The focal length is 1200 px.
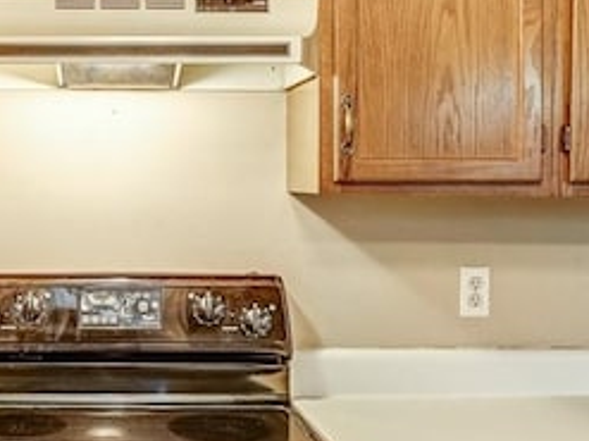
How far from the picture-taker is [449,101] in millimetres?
2176

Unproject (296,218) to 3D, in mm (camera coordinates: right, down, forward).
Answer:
(3, -4, 2488)

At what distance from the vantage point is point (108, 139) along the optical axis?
2444mm

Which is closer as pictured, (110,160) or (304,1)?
(304,1)

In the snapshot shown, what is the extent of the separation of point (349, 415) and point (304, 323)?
0.88 ft

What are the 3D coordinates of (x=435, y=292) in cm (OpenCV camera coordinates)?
(29, 15, 252)

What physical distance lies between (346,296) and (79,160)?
617mm

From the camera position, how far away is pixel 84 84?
2.38 metres

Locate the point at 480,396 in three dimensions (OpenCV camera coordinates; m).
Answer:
(0.38, 0.36, 2.48)

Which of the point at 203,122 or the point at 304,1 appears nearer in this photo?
the point at 304,1

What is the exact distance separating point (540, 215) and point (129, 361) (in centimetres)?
90

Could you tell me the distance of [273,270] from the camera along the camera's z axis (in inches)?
97.6

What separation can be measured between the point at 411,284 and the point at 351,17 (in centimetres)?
62

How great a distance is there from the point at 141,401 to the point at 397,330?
558 millimetres

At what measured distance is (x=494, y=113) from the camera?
219 centimetres

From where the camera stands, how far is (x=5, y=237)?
241 centimetres

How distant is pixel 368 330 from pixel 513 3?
0.72 meters

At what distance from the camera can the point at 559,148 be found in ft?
7.25

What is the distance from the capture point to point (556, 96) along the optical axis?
7.24ft

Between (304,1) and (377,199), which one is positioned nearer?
(304,1)

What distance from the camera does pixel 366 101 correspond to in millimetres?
2153
